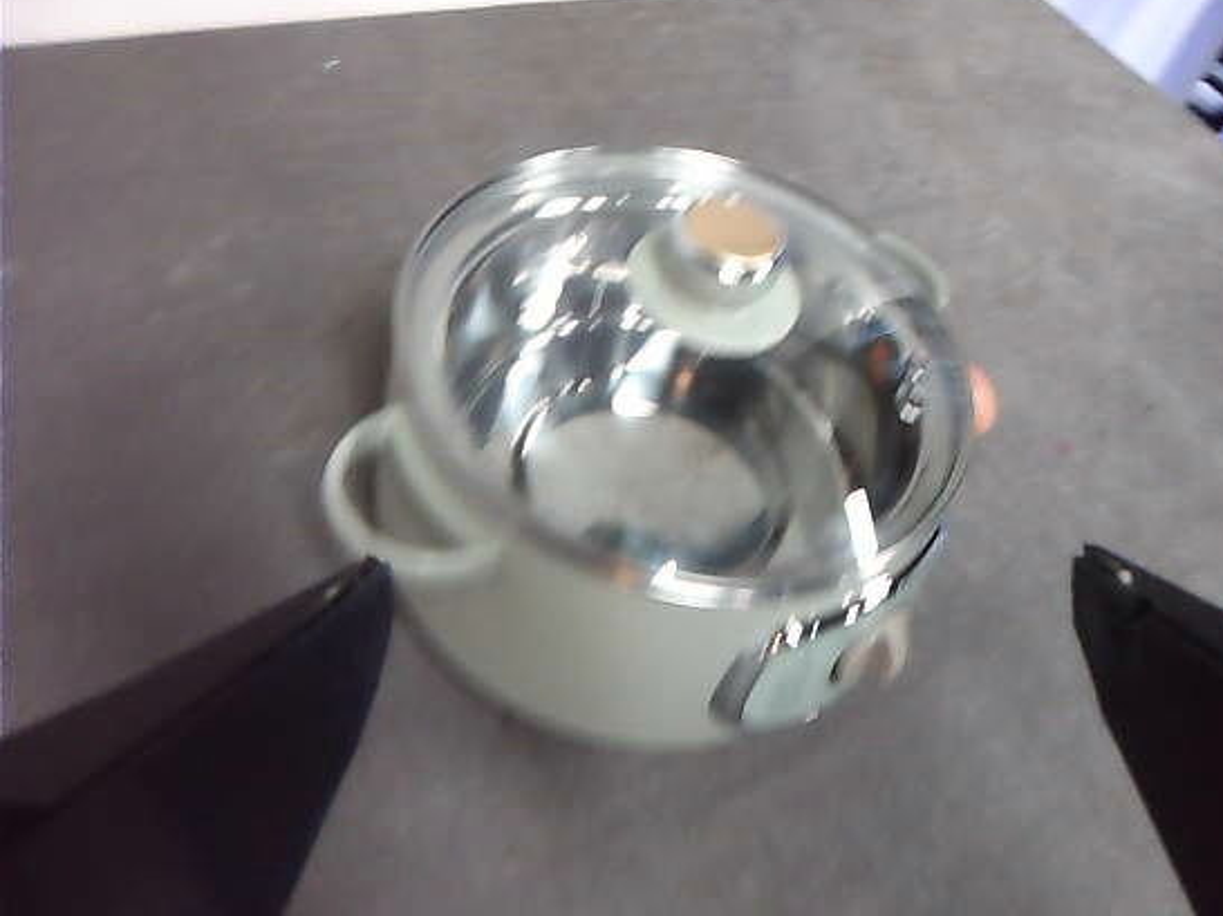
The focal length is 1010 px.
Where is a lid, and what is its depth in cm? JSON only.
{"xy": [675, 372], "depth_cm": 52.2}
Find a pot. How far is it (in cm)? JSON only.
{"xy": [664, 446], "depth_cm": 52.7}
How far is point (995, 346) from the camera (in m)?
0.685
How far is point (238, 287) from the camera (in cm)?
55.3
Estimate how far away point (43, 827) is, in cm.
5.4
